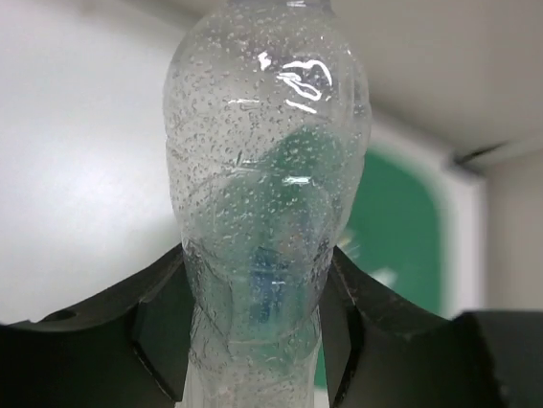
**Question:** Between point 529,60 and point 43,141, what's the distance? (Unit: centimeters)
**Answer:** 67.7 centimeters

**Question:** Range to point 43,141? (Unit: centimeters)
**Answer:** 46.5 centimeters

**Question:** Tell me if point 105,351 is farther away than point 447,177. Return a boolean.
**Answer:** false

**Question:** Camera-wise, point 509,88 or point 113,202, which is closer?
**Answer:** point 113,202

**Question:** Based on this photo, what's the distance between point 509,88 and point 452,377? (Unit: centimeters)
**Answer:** 70.4 centimeters

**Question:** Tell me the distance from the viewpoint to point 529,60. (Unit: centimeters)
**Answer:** 54.2 centimeters

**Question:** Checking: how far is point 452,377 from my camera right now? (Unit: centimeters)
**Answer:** 4.0 centimeters

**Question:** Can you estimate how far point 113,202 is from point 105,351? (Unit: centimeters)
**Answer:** 46.4 centimeters

